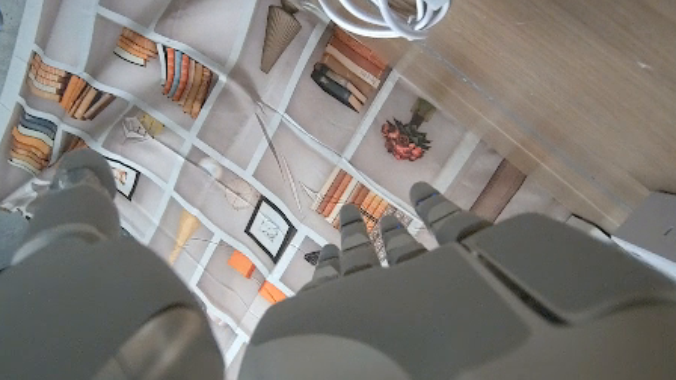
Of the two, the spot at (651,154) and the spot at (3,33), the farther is the spot at (3,33).
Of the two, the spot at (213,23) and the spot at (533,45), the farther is the spot at (213,23).
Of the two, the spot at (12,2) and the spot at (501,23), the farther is the spot at (12,2).
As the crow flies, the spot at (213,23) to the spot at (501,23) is 62.8 centimetres.
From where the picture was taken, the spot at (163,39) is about 70.1 centimetres away.
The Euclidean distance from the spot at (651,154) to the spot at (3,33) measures 129.0 centimetres.
